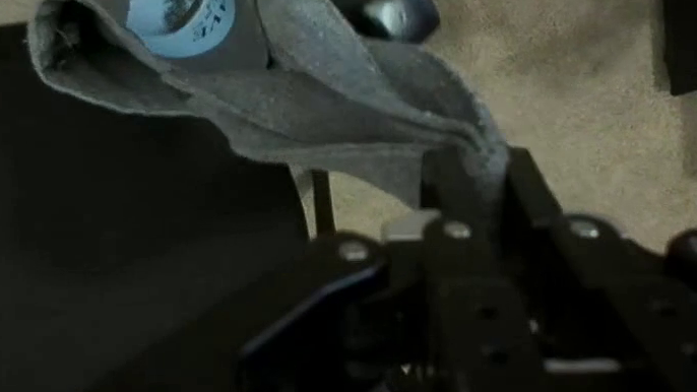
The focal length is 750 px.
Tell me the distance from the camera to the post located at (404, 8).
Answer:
261 millimeters
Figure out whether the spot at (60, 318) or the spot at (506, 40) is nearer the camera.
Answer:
The spot at (60, 318)
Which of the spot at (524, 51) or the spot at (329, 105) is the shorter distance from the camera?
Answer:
The spot at (329, 105)
